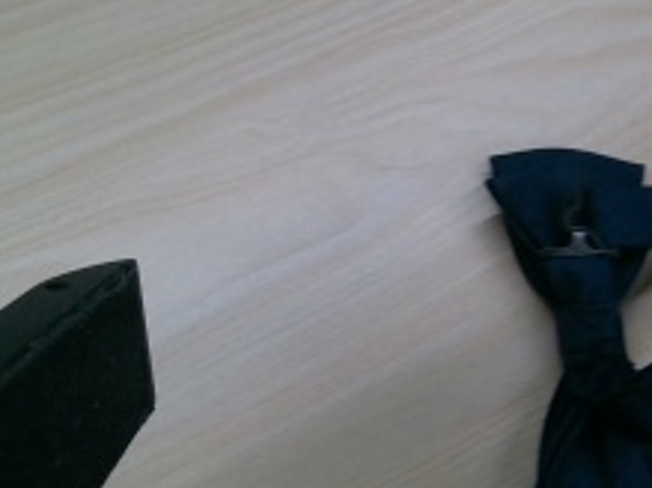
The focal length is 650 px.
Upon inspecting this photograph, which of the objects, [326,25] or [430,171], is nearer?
[430,171]

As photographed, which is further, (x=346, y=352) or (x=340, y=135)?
(x=340, y=135)

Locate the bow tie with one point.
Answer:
(620, 373)

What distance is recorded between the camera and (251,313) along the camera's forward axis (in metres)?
0.193

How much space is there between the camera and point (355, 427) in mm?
178

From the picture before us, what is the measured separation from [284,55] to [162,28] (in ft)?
0.142

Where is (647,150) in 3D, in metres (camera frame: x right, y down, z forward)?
(0.103, -0.030, 0.196)

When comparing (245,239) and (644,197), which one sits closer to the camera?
(644,197)

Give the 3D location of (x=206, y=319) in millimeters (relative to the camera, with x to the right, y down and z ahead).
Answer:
(-34, 22, 194)

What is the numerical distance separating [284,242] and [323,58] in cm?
6.6

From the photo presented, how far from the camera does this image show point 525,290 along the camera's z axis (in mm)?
186

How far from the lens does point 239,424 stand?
182mm

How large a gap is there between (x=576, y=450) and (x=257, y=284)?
102mm

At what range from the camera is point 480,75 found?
213mm

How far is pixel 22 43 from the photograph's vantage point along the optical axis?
23.7 cm

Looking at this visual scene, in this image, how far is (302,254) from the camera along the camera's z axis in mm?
198

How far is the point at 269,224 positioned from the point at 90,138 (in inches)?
2.60

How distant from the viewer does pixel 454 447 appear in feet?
0.566
